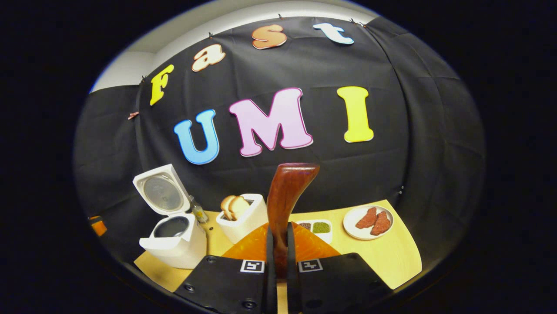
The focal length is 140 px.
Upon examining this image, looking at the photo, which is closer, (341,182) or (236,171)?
(341,182)

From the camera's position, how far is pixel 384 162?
57.2 centimetres

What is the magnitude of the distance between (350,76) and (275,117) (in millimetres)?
444

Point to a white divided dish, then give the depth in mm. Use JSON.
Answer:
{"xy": [320, 227], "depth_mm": 456}

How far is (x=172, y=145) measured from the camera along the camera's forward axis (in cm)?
71.5

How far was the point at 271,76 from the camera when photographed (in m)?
0.550

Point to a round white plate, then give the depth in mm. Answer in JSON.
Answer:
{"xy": [369, 222], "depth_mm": 387}

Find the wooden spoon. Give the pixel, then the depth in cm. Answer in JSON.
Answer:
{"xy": [285, 205], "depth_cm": 9.7}

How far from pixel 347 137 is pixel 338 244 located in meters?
0.504

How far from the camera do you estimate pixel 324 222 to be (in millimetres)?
480

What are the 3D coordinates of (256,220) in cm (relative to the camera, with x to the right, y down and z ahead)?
(-8.0, 24.9, 46.5)

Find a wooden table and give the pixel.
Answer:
[391, 257]

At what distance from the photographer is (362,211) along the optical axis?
0.464m

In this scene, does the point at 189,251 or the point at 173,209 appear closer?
the point at 189,251

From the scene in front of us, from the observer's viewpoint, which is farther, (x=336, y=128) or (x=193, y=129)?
(x=193, y=129)

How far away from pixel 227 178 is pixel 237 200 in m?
0.312

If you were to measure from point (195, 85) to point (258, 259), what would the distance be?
3.014 feet

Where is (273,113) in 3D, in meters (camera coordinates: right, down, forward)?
(-0.020, -0.241, 0.601)

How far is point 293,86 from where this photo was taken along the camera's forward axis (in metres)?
0.551

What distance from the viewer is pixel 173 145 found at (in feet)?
2.356

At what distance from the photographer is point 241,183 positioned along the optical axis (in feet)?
2.407
